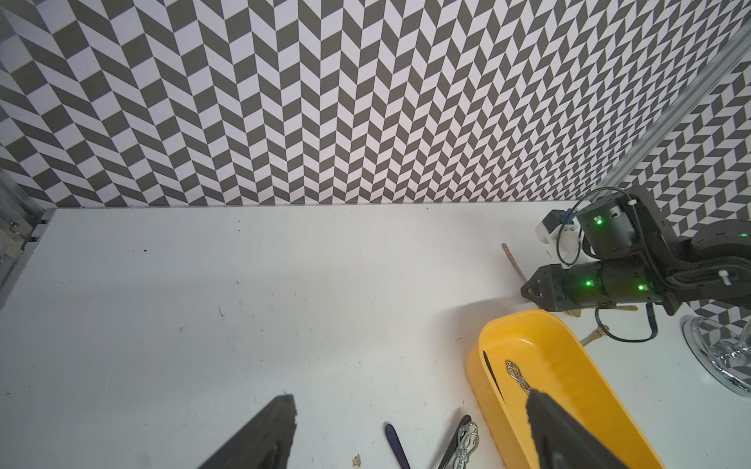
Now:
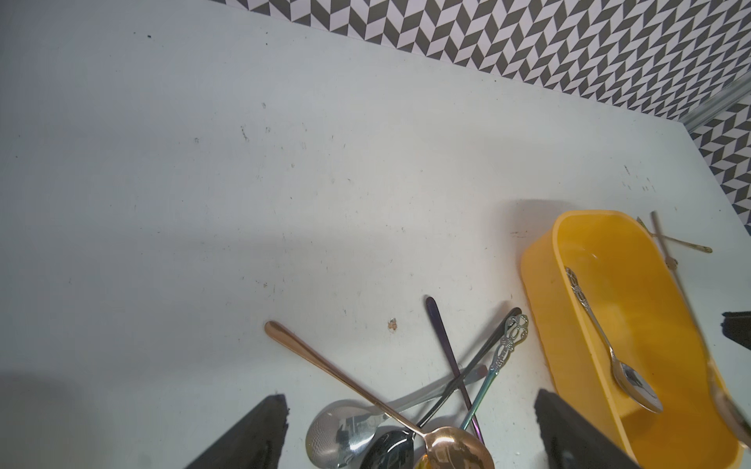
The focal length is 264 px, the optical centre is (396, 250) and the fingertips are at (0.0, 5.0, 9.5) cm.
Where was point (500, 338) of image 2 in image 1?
[454, 450]
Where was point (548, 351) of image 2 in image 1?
[501, 452]
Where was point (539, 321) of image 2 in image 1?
[489, 422]
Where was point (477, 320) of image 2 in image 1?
[434, 435]
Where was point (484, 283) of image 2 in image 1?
[437, 395]
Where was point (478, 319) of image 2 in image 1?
[435, 434]
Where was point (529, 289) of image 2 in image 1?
[476, 392]
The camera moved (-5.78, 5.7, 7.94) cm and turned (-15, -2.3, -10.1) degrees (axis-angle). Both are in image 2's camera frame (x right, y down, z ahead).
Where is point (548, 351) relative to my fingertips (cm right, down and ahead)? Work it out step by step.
Same point in image 1: (501, 452)
Lens distortion: small
Without the rotation = (501, 452) rotated by (15, 2.3, 10.1) degrees = (470, 374)
Shift in x = 470 - 548 = -78 px
Pixels from centre = 470 - 396 = 74 px
Depth = (focal length × move right - pixels from centre × move ahead) / shift = (264 × (-5.78) - 74 × 7.94) / (-78) = (-1525.92 - 587.56) / (-78) = -2113.48 / (-78) = 27.1 cm
Right of the camera ≈ 15.5 cm
Down from the camera ≈ 9.7 cm
Offset = (right, down, depth) - fingertips = (15.5, 9.7, 27.1) - (0.0, 5.0, 9.5) = (15.5, 4.7, 17.6) cm
Between the fingers? no
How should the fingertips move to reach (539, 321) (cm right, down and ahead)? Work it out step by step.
Same point in image 1: (489, 422)
Lens distortion: small
Without the rotation = (489, 422) rotated by (15, 2.3, 10.1) degrees = (466, 350)
Shift in x = 466 - 539 = -73 px
Pixels from centre = 466 - 396 = 70 px
Depth = (focal length × move right - pixels from centre × move ahead) / shift = (264 × (-5.78) - 70 × 7.94) / (-73) = (-1525.92 - 555.8) / (-73) = -2081.72 / (-73) = 28.5 cm
Right of the camera ≈ 15.3 cm
Down from the camera ≈ 7.0 cm
Offset = (right, down, depth) - fingertips = (15.3, 7.0, 28.5) - (0.0, 5.0, 9.5) = (15.3, 2.0, 19.0) cm
Between the fingers? no
